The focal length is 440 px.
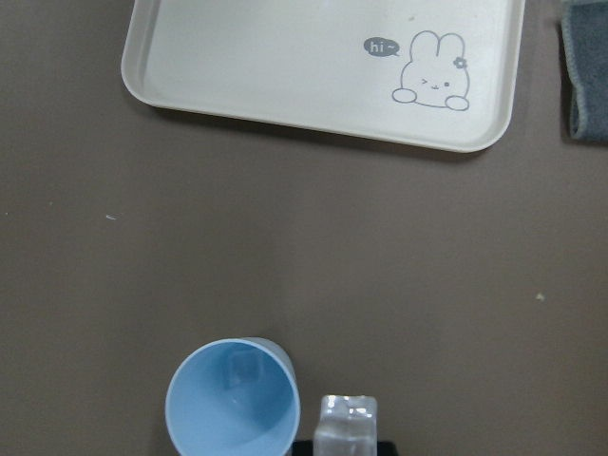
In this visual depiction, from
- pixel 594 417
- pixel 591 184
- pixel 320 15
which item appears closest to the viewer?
pixel 594 417

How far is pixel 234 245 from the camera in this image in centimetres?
34.4

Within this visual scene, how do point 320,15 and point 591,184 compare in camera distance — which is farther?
point 320,15

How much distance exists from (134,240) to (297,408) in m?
0.190

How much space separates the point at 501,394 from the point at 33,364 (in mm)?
355

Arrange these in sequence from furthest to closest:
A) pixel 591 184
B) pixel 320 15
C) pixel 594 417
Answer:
pixel 320 15, pixel 591 184, pixel 594 417

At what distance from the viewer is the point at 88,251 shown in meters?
0.350

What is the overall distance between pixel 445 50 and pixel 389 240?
0.160 meters

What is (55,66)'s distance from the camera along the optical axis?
1.219 feet

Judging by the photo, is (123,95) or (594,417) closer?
(594,417)

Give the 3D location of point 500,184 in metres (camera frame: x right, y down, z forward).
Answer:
(0.150, -0.032, 0.337)

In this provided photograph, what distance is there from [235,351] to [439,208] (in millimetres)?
188

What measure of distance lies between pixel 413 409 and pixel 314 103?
24.6 centimetres

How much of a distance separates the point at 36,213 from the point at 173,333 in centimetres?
15.1

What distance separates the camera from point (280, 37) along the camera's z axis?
0.362 metres

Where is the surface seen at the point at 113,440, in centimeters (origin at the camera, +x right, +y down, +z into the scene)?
(-14.5, 16.1, 33.1)

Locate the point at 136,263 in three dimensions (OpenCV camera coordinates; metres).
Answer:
(-0.133, 0.029, 0.347)

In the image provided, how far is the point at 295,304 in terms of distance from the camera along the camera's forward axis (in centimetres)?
33.5

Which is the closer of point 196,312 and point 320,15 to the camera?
point 196,312

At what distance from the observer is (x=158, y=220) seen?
13.78 inches

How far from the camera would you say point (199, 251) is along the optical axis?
0.345 m

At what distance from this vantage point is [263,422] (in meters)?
0.308

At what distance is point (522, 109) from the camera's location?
34.4cm
